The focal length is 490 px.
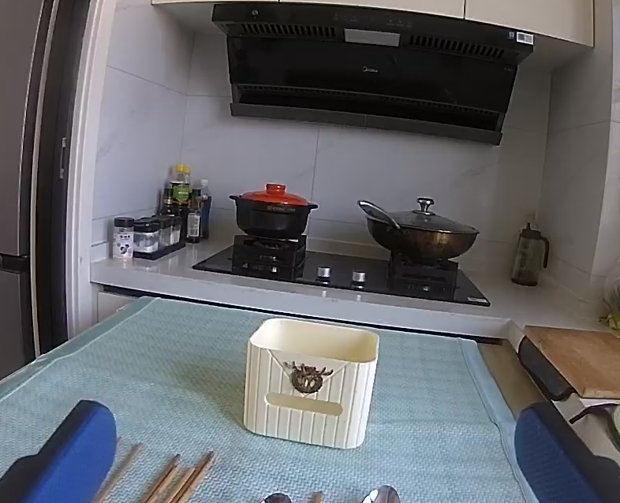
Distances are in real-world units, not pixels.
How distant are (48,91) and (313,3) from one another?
28.21 inches

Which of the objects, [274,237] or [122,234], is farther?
[274,237]

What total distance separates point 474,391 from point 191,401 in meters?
0.474

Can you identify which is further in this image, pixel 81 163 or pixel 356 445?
pixel 81 163

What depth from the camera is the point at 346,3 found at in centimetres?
116.3

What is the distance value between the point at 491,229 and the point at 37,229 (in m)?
1.383

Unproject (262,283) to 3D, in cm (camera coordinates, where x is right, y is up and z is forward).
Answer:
(-11.3, -7.5, 114.4)

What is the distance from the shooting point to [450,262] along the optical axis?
4.209 ft

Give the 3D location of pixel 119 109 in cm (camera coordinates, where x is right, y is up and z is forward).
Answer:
(-51.0, 38.0, 119.4)

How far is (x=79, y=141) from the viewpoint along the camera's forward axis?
3.393 ft

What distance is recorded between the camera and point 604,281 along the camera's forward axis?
106.2 cm

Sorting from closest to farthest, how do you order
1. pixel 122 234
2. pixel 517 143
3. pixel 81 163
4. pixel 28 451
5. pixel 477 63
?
pixel 28 451
pixel 81 163
pixel 122 234
pixel 477 63
pixel 517 143

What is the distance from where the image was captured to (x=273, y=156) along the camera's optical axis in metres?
1.632

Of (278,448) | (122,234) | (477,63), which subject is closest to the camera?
(278,448)

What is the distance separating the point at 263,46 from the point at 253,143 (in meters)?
0.363

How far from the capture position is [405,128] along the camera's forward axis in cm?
148.7

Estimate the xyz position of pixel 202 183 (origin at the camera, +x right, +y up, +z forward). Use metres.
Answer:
(-0.367, 0.233, 1.618)

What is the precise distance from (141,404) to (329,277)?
675 mm

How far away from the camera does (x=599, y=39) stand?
105.0 cm

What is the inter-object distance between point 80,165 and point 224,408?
717 millimetres

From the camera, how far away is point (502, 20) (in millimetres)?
1114

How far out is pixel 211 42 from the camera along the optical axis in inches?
63.03

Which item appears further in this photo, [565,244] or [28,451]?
[565,244]
